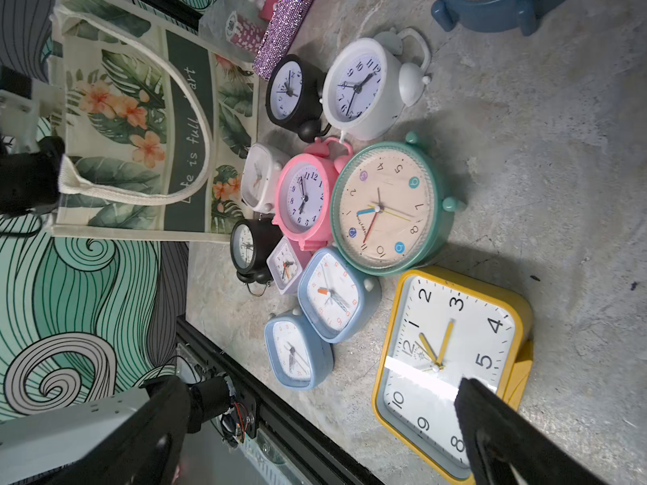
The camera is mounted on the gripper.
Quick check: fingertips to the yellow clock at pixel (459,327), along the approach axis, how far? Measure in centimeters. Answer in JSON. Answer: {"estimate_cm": 11.4}
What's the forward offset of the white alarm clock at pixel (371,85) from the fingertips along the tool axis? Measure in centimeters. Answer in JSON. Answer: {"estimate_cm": 26.6}
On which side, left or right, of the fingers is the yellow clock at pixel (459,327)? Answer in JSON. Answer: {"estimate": "right"}
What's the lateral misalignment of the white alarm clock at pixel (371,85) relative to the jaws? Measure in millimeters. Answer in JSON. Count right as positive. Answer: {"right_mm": 55}
